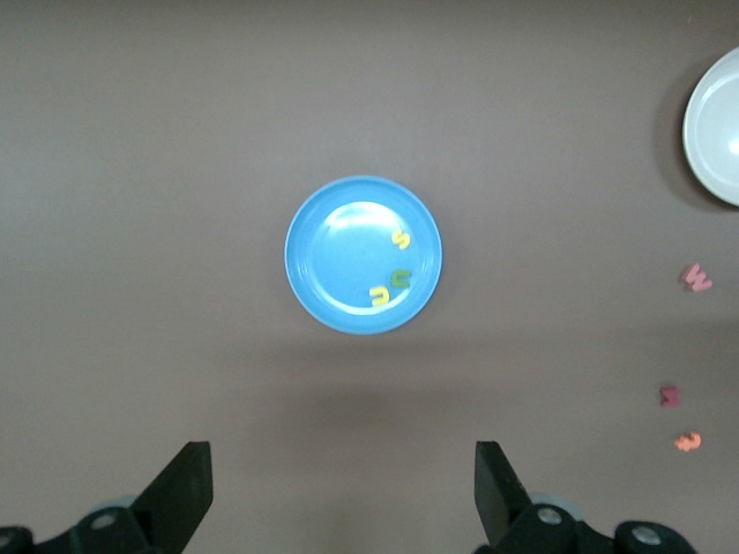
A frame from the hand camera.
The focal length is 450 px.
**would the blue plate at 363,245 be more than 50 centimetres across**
nope

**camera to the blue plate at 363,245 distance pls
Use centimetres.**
57.7 centimetres

